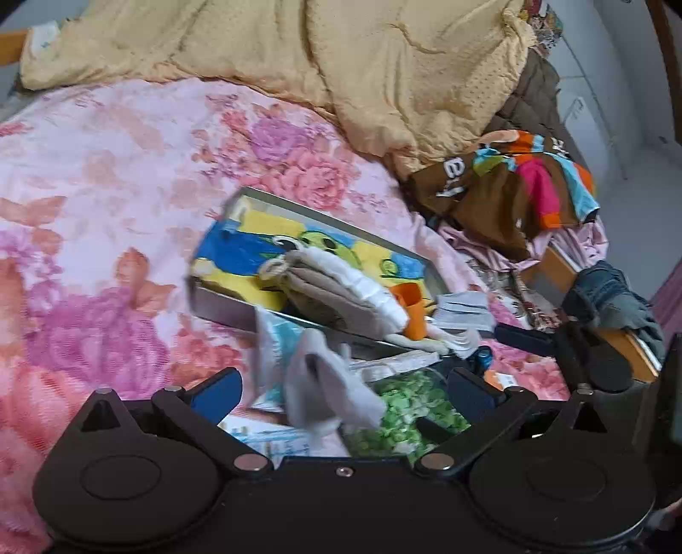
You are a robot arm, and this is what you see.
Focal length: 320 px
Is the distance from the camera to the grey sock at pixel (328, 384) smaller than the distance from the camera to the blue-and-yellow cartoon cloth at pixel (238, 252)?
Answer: yes
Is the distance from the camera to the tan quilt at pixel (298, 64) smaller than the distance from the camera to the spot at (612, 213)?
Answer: yes
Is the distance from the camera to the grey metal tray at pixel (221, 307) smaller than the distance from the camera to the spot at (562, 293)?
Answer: yes
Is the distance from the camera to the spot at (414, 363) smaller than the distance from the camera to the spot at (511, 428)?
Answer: no
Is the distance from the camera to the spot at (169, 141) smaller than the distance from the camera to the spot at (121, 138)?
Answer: no
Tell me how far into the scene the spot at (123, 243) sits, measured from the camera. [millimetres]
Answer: 217 millimeters
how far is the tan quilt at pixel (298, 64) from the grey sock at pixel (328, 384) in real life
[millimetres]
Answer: 704 millimeters
